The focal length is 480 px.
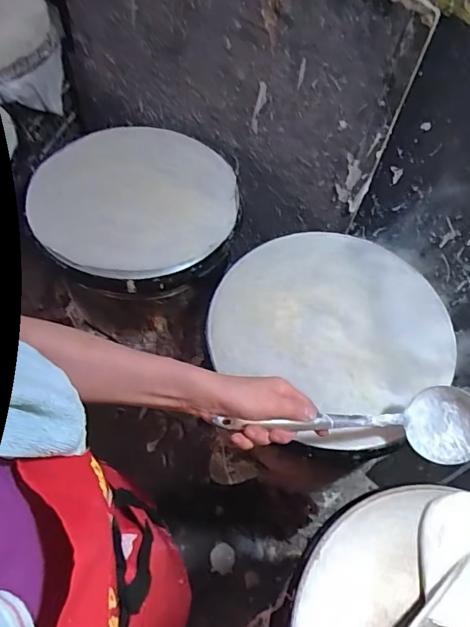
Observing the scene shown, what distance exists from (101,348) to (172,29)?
75.9 cm

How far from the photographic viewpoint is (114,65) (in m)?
1.17

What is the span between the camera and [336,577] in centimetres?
60.2

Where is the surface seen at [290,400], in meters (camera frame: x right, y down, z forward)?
(0.064, 0.100, 0.554)

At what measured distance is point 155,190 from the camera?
915mm

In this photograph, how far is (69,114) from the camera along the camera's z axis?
1.44 m

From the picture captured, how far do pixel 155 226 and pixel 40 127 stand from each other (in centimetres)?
64.2

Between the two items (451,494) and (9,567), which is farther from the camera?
(451,494)

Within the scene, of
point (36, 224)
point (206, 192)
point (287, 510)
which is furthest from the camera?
point (287, 510)

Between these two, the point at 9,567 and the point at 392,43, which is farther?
the point at 392,43

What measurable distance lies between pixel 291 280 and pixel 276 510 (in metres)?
0.99

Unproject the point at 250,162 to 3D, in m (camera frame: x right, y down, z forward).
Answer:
(0.035, -0.342, 1.088)

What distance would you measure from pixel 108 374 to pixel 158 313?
0.42 m

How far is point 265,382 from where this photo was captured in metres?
0.55

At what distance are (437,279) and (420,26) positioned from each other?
18.76 inches

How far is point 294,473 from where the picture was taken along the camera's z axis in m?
0.89

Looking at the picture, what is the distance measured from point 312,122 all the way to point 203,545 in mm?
1257

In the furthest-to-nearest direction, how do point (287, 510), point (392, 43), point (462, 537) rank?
point (287, 510) > point (392, 43) > point (462, 537)

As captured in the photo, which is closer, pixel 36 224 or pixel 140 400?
pixel 140 400

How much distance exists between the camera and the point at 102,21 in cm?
109.8

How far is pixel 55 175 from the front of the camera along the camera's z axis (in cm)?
87.8

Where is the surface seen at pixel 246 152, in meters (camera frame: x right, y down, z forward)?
(0.026, -0.362, 1.075)

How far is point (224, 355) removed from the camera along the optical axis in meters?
0.75
